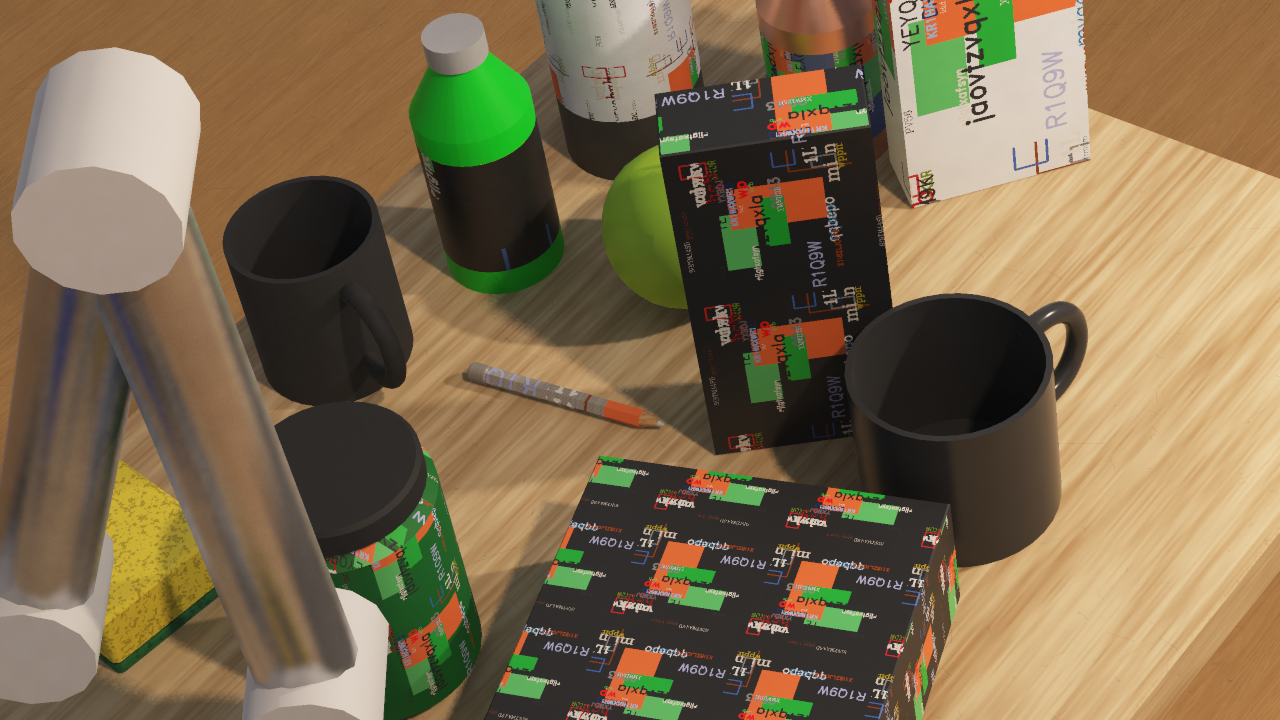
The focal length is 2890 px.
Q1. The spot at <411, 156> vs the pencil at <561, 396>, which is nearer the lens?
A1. The pencil at <561, 396>.

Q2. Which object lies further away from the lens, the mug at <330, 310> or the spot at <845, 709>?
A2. The mug at <330, 310>.

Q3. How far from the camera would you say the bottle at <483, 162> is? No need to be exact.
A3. Approximately 5 ft.

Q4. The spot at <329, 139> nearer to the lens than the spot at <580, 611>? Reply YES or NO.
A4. NO.

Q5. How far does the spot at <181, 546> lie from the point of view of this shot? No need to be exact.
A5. Approximately 4 ft.

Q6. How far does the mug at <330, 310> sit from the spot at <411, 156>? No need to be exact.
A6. Approximately 5 ft.

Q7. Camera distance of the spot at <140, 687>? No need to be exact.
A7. Approximately 4 ft.

